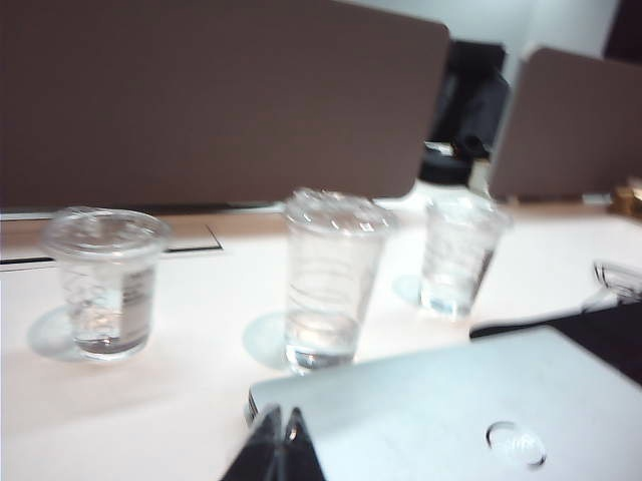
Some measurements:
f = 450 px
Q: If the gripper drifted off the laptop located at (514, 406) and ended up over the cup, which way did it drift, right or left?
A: left
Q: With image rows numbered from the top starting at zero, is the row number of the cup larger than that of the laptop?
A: no
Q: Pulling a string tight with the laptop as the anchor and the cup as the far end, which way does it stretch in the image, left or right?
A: left
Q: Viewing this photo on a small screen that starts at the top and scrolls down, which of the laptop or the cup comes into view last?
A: the laptop
